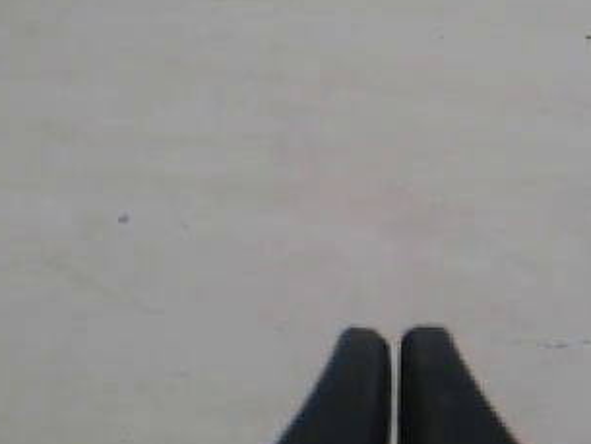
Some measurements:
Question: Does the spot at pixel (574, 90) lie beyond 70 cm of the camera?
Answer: No.

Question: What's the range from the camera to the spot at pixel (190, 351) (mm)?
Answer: I'd estimate 332 mm.

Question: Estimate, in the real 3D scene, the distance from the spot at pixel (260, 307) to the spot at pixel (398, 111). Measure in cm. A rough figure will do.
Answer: They're about 14 cm apart.

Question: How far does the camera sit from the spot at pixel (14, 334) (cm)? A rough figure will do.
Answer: The camera is 34 cm from the spot at pixel (14, 334).

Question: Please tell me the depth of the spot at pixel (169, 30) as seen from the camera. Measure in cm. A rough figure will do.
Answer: Roughly 49 cm from the viewpoint.

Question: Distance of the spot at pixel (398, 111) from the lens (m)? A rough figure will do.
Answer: Approximately 0.44 m.

